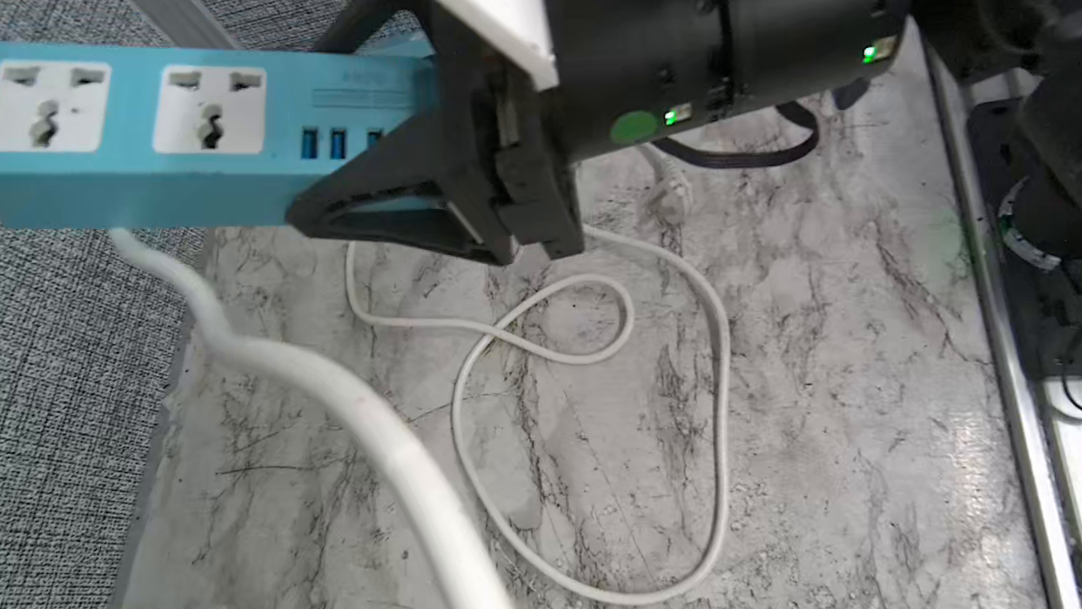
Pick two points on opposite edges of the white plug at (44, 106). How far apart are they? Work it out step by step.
Real size ≈ 2.8 cm
Endpoints: (44, 151), (46, 61)
Size in pixels = sqrt((46 - 44)^2 + (151 - 61)^2) = 90 px
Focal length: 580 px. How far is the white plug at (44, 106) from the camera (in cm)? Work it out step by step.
Distance = focal length * real size / size in pixels = 580 * 2.8 / 90 = 18.0 cm
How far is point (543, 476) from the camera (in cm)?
44.7
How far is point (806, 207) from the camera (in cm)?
45.8
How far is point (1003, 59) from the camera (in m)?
0.173
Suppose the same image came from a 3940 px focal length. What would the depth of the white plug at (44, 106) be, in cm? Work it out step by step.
Distance = focal length * real size / size in pixels = 3940 * 2.8 / 90 = 122.6 cm
